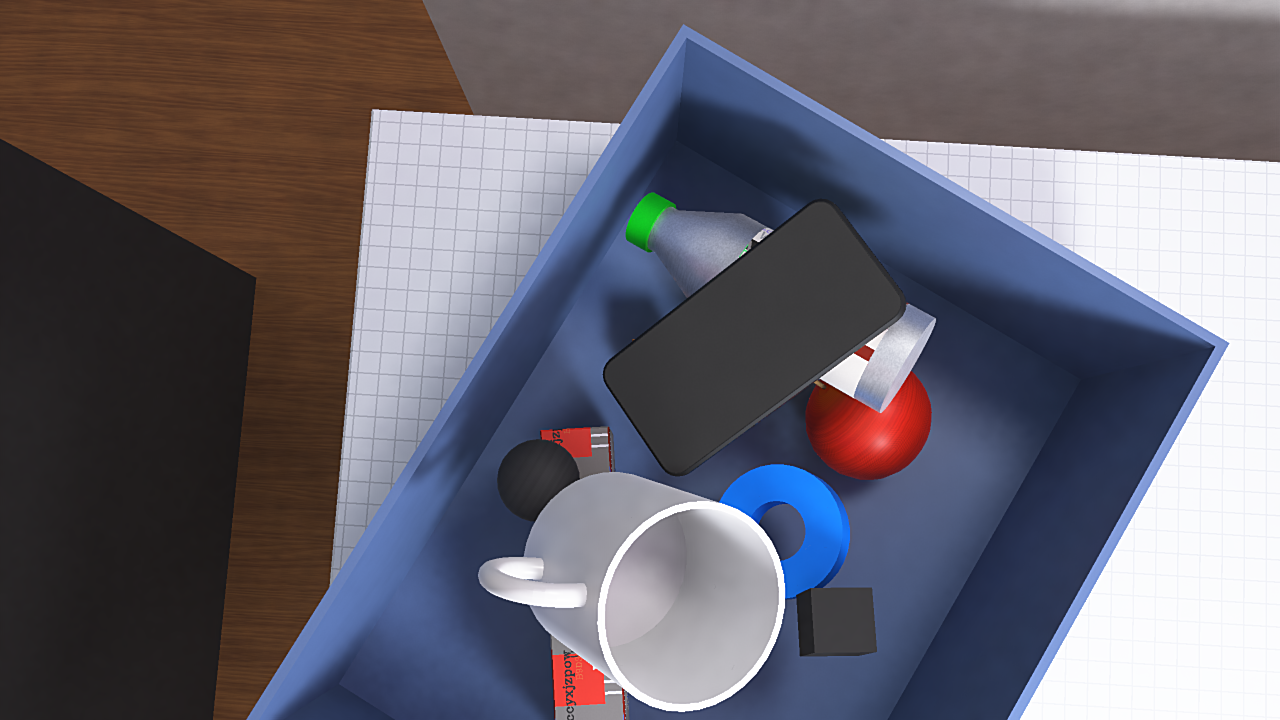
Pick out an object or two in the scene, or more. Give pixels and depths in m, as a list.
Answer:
- phone (753, 337): 0.572 m

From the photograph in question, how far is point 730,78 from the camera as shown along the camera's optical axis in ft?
1.889

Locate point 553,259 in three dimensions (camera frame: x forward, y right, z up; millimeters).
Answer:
(561, -42, 49)

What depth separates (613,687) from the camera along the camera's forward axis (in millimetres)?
592

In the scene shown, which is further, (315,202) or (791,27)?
(315,202)

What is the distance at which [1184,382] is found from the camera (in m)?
0.552

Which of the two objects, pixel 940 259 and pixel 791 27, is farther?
pixel 791 27

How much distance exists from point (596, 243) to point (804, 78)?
0.447m

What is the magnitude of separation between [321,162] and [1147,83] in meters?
0.993

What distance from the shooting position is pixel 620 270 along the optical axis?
71.6cm

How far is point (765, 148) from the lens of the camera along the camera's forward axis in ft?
2.110

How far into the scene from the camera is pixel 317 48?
1.519 meters

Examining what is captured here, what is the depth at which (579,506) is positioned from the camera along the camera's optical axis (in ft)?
1.762

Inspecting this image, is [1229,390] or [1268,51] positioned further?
[1268,51]

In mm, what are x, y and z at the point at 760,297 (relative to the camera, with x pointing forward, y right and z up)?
(571, 60, 31)

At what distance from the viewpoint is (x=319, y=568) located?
1.445 metres

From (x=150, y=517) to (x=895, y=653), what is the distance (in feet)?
2.768

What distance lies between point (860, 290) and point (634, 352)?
11.9cm
